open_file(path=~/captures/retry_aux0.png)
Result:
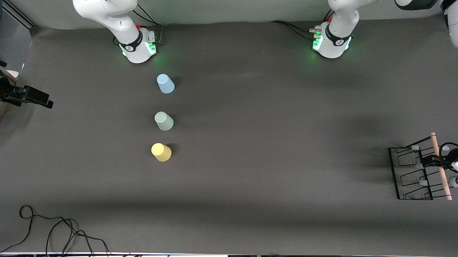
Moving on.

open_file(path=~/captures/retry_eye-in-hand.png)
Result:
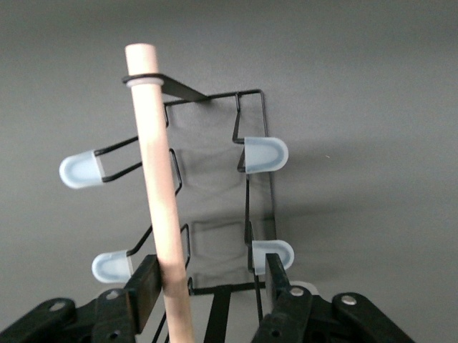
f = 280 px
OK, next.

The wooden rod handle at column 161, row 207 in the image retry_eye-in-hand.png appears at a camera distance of fourteen centimetres.
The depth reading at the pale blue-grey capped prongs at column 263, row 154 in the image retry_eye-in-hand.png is sixteen centimetres.
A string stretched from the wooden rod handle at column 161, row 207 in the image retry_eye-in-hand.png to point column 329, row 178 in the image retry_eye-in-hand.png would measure twenty-two centimetres.
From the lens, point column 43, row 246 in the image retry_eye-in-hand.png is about thirty-four centimetres away.
